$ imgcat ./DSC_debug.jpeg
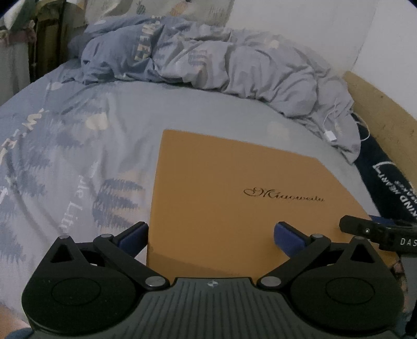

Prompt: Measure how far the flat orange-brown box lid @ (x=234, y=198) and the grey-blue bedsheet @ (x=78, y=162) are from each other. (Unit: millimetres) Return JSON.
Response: {"result_mm": 327}

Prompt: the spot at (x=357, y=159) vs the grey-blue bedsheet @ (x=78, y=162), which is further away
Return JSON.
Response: {"result": "spot at (x=357, y=159)"}

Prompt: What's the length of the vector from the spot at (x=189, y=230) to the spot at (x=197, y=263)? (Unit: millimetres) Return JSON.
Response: {"result_mm": 27}

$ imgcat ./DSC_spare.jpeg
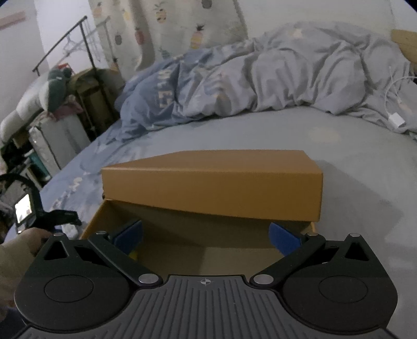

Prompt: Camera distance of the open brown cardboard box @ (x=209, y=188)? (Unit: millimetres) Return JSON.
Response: {"result_mm": 194}

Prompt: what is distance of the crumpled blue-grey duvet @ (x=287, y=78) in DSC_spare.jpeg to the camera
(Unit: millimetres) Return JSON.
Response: {"result_mm": 614}

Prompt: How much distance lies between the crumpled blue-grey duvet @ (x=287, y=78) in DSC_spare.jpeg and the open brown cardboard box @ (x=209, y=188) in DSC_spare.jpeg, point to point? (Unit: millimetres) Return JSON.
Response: {"result_mm": 630}

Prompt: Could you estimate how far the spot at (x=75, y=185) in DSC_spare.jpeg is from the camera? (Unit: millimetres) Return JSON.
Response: {"result_mm": 601}

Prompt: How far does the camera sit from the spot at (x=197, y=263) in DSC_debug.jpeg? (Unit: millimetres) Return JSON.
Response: {"result_mm": 115}

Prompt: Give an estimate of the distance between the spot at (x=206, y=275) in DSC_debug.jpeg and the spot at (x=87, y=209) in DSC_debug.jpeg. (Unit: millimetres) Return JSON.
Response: {"result_mm": 253}

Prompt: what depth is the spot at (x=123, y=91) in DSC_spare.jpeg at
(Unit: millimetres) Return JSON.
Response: {"result_mm": 1097}

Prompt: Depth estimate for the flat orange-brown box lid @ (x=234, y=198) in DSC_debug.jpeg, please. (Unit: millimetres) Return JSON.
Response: {"result_mm": 177}

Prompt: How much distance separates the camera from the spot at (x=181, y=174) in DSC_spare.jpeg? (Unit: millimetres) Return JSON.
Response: {"result_mm": 204}

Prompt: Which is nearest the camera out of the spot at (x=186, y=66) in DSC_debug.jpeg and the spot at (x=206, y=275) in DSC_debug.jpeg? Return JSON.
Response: {"result": "spot at (x=206, y=275) in DSC_debug.jpeg"}

